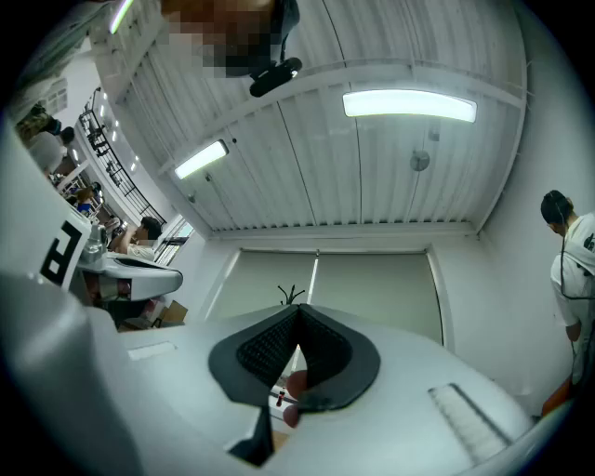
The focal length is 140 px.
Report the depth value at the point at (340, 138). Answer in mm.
1269mm
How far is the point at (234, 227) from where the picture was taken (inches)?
117.6in
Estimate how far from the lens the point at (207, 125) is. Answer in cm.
135.0cm
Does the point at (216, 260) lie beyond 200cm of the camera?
yes
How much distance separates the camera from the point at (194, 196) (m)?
2.030m
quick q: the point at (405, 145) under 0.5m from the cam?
no
